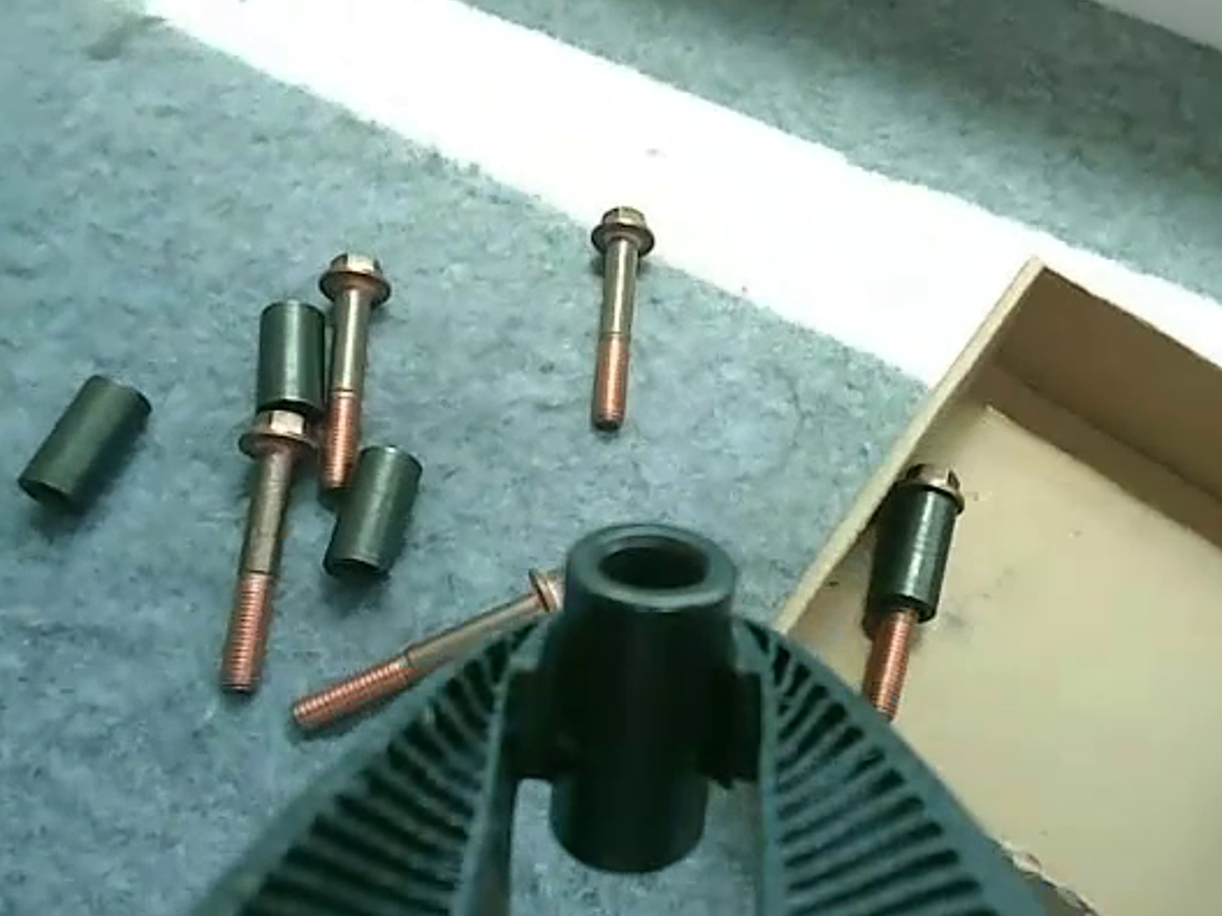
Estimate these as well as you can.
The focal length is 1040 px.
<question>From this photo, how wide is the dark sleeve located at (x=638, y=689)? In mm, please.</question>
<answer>~21 millimeters.</answer>
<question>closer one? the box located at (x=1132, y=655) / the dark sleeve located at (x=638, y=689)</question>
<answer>The dark sleeve.</answer>
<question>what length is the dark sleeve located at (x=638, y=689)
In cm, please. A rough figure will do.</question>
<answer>~4 centimeters.</answer>
